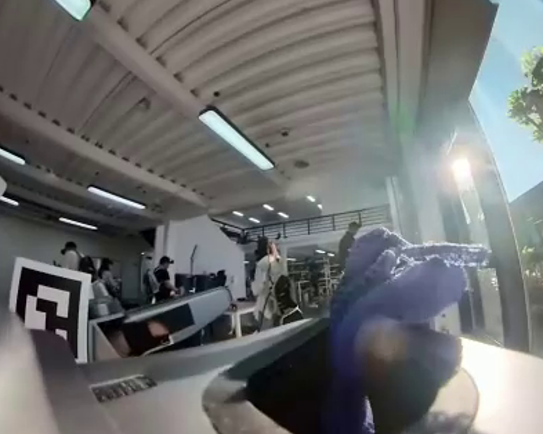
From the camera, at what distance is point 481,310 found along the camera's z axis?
1.098 m

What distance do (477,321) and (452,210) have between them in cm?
111.8

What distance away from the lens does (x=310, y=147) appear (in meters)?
2.990

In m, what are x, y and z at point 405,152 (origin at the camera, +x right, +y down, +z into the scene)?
(1.463, -0.751, 1.947)

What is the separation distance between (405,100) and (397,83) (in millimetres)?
190

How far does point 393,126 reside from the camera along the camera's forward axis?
2.048 m

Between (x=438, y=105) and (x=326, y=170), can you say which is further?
(x=326, y=170)

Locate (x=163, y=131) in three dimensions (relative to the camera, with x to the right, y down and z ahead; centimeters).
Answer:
(-147.9, -108.6, 273.2)

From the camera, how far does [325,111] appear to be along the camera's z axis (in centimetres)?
227.5

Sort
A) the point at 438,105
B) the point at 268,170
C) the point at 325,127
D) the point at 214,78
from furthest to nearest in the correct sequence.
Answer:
the point at 268,170, the point at 325,127, the point at 214,78, the point at 438,105

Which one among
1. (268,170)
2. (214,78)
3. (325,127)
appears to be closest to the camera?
(214,78)

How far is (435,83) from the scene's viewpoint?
3.496 feet

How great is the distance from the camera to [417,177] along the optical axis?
1.803m

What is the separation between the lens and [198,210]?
16.973 ft

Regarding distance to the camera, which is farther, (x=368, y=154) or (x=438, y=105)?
(x=368, y=154)

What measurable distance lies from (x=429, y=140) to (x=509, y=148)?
1.097 m

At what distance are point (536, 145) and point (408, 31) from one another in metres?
1.183

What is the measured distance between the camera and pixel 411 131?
1961mm

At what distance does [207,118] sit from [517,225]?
2.564 metres

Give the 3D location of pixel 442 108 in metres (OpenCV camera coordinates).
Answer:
(1.179, -0.825, 1.057)

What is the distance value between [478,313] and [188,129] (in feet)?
12.527

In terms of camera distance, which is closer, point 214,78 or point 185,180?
point 214,78

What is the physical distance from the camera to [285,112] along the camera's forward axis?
2362 millimetres
